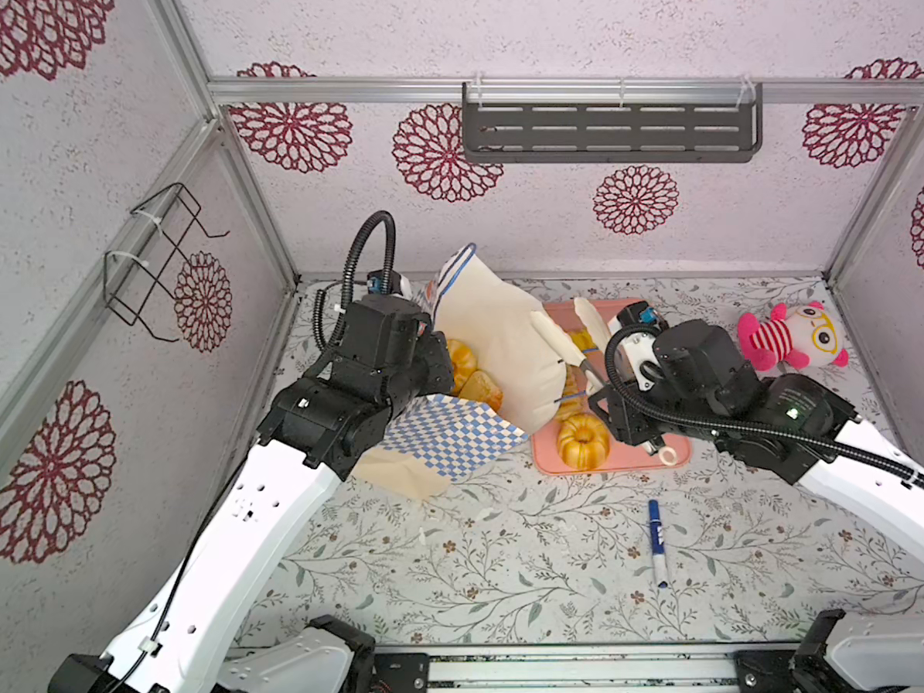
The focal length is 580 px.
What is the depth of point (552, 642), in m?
0.795
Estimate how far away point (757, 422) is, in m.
0.478
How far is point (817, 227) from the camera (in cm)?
119.6
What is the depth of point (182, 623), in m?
0.393
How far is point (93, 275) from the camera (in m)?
0.719
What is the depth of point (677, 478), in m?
0.949
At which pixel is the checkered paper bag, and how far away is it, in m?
(427, 443), 0.807 m
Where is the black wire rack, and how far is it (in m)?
(140, 287), 0.774 m
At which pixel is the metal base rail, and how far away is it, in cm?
(472, 682), 77.1 cm
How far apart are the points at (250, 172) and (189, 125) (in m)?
0.138
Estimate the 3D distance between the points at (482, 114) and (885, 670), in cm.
91.9
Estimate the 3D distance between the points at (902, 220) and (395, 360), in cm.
99.0
